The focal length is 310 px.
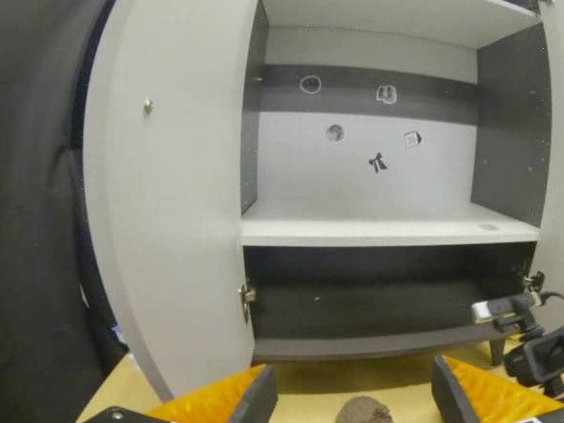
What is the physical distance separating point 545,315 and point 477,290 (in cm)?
20.8

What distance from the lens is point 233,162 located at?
0.350 m

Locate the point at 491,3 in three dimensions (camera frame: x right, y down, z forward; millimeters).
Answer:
(319, -407, 304)

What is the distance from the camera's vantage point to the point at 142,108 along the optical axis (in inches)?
5.68

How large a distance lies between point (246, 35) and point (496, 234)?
0.454m

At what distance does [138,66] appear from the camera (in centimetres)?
12.9

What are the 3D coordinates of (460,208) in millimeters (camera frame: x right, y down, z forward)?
(358, -8, 543)

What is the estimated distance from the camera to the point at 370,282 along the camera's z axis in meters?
0.626

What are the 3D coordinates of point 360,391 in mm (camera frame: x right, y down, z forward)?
(118, 356, 433)

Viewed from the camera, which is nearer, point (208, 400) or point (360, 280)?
point (208, 400)

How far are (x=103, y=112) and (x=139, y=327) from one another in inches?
4.88

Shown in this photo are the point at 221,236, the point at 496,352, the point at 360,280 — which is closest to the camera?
the point at 221,236

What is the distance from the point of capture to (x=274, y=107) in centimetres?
59.6

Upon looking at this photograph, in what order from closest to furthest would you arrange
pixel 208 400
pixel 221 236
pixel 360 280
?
1. pixel 208 400
2. pixel 221 236
3. pixel 360 280

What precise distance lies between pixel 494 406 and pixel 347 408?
36.8cm

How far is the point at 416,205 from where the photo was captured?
616 mm

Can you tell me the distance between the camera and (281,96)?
0.590 metres

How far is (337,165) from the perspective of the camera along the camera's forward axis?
611 mm

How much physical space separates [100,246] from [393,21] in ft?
2.096

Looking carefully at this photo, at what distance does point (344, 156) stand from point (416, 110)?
0.198 metres

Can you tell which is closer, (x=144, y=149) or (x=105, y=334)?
(x=144, y=149)

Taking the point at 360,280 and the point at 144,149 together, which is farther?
the point at 360,280

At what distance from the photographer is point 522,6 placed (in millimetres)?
307
